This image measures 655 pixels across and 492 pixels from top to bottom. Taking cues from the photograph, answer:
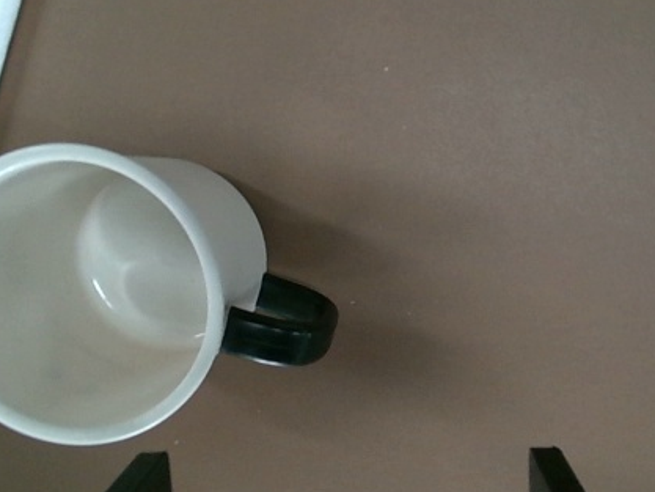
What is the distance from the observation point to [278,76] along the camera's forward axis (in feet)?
0.861

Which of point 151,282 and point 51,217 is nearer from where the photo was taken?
point 51,217

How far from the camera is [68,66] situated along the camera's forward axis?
274 millimetres

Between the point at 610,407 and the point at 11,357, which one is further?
the point at 610,407

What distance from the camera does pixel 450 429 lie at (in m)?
0.273

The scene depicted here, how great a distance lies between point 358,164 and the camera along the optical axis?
0.263m

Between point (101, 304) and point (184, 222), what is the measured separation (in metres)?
0.115

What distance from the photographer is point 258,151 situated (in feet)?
0.880

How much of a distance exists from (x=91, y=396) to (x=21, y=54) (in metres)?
0.154

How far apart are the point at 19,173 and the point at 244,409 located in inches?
5.53

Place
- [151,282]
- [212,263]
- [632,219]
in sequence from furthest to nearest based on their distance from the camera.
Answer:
[151,282] → [632,219] → [212,263]

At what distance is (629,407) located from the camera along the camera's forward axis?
0.261m

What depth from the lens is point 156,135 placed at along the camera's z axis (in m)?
0.273

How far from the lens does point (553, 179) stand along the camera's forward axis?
9.94 inches

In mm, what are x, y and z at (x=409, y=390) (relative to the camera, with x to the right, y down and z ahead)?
(37, 65, 273)

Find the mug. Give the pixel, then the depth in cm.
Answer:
[76, 290], 27.9 cm

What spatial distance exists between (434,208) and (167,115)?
12.3cm

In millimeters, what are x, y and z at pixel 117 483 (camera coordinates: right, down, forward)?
(-45, 51, 137)
